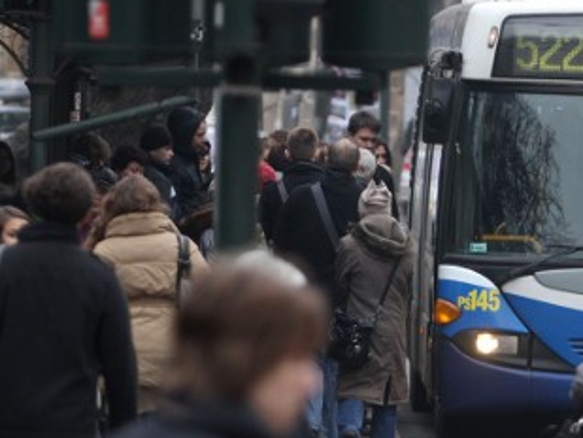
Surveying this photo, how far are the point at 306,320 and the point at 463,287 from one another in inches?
908

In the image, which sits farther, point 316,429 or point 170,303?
point 316,429

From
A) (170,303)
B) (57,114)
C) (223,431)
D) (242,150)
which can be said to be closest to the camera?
(223,431)

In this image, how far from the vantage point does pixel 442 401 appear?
1204 inches

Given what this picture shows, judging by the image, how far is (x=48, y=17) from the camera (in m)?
23.3

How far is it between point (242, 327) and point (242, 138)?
323cm

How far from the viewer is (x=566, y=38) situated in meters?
30.7

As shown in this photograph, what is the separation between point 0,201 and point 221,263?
17064 millimetres

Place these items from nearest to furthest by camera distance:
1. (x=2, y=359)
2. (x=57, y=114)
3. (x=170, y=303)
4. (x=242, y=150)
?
(x=242, y=150), (x=2, y=359), (x=170, y=303), (x=57, y=114)

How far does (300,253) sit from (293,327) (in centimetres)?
2134

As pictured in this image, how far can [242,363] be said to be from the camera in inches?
275

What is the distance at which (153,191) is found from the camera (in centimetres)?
1928

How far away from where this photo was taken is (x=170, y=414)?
706 cm

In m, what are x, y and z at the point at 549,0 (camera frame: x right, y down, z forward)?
(1.57, -1.33, 31.64)

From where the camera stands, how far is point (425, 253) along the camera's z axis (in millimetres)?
33365

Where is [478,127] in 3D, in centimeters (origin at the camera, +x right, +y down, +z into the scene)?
(110, -54, 3064)

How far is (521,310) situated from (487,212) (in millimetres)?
794

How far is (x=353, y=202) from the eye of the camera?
28565 millimetres

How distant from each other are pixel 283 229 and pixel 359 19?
58.3 feet

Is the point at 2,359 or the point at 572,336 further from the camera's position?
the point at 572,336

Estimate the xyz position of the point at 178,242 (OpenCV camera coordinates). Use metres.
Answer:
(-0.42, 0.09, 19.28)

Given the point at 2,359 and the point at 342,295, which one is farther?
the point at 342,295

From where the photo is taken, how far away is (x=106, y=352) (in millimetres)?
14813
